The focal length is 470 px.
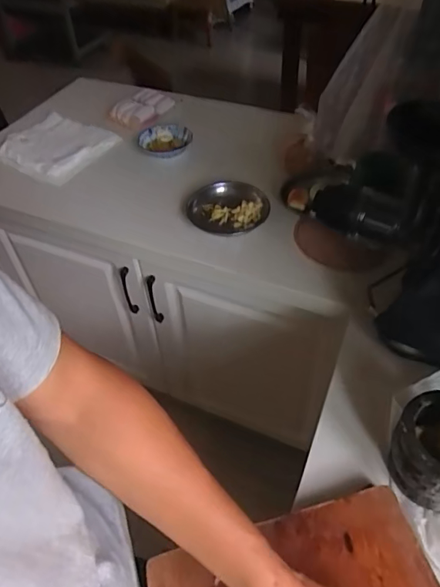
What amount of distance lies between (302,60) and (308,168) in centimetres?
179.1

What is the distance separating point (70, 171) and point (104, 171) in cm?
7.4

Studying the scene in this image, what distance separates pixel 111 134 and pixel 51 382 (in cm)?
83.9

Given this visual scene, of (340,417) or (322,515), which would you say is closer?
(322,515)

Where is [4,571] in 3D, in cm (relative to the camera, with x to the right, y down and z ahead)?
(-11.8, 15.1, 27.1)

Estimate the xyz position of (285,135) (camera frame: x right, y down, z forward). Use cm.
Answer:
(13.9, -33.6, 96.2)

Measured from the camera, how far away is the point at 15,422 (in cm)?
27.5

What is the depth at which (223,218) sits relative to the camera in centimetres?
88.1

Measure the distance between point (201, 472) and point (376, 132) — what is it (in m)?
0.767

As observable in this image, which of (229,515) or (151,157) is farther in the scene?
(151,157)

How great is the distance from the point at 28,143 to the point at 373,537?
3.291 ft

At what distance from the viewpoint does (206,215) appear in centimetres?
88.5

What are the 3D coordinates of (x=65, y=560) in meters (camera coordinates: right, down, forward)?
(-0.109, 0.188, 0.349)

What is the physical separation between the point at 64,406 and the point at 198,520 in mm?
139

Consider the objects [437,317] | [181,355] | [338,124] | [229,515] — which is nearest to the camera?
[229,515]

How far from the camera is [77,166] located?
102.1 cm

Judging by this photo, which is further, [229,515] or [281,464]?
[281,464]

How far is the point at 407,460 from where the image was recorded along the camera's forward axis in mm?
525

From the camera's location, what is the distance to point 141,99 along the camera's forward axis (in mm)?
1113

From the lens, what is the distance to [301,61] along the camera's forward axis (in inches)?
94.63

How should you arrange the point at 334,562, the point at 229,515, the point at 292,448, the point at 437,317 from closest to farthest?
the point at 229,515, the point at 334,562, the point at 437,317, the point at 292,448

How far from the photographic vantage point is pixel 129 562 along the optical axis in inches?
20.53

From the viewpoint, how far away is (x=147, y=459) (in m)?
0.385
